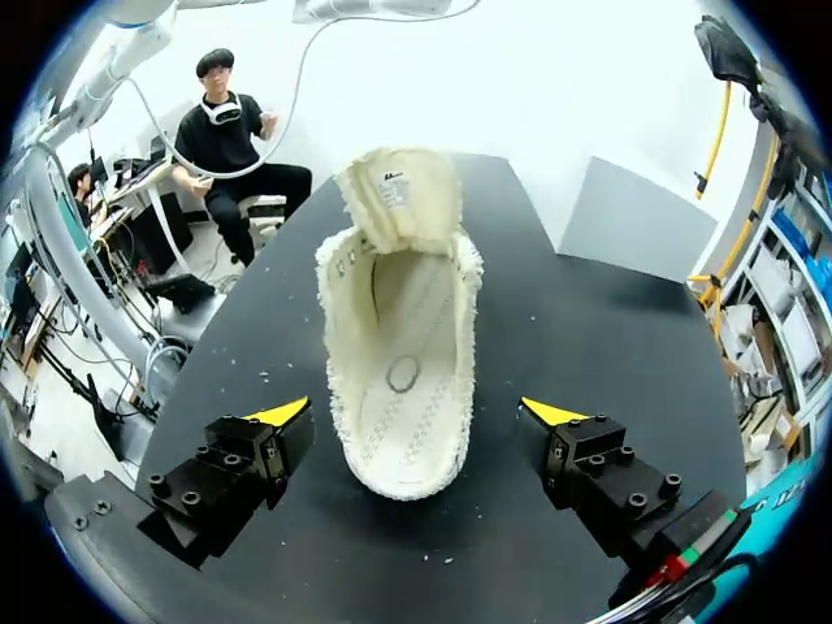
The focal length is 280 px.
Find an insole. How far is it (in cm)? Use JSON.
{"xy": [411, 415], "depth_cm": 17.3}
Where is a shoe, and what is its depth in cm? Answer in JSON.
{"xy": [391, 442], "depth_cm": 15.6}
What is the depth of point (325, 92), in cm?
111.8
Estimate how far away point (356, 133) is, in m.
1.313
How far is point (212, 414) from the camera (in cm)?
16.7
